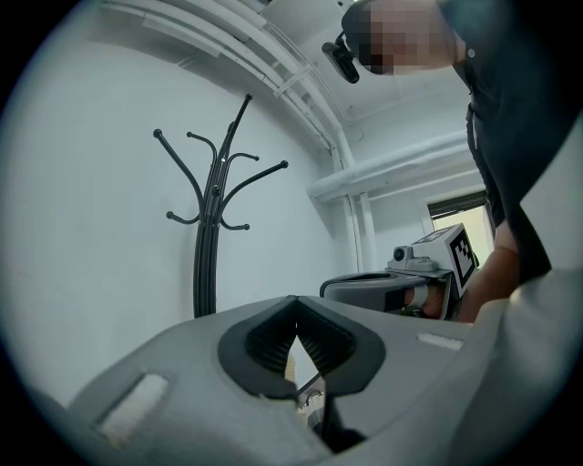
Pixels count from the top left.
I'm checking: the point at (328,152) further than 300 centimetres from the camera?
No.
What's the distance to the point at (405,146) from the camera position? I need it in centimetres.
83 centimetres.
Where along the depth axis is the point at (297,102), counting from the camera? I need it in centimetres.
107 centimetres.
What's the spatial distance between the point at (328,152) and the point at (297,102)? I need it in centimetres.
88 centimetres.
